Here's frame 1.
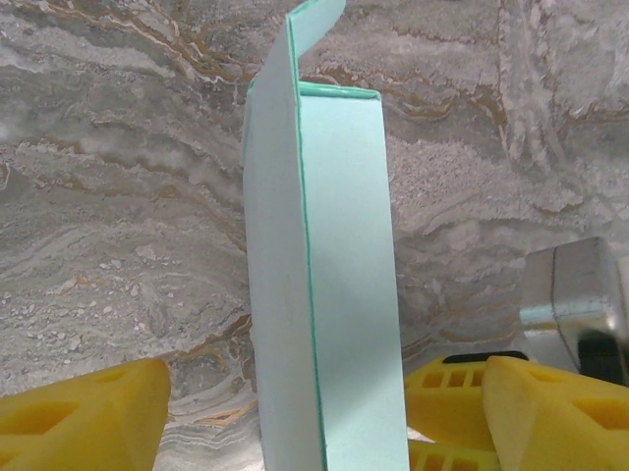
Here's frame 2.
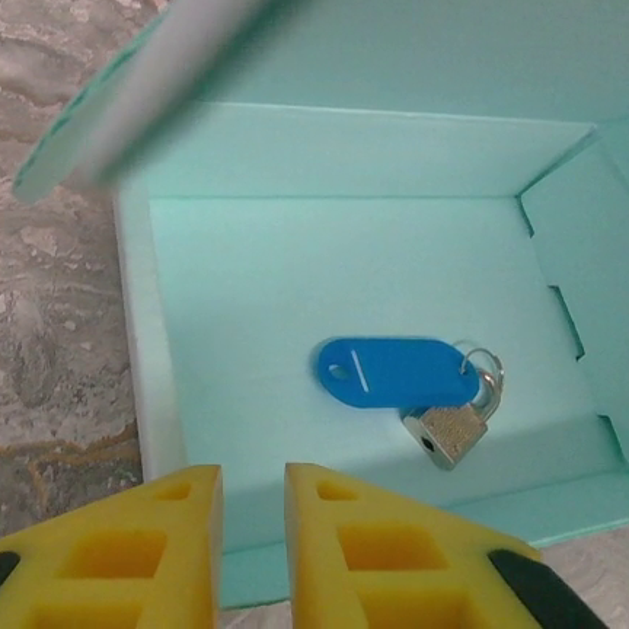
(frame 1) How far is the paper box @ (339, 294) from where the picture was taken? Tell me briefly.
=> Approximately 113 millimeters.
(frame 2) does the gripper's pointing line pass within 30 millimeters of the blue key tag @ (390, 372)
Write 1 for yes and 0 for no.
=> 0
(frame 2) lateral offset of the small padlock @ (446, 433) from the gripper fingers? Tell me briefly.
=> Looks like 54 millimeters right.
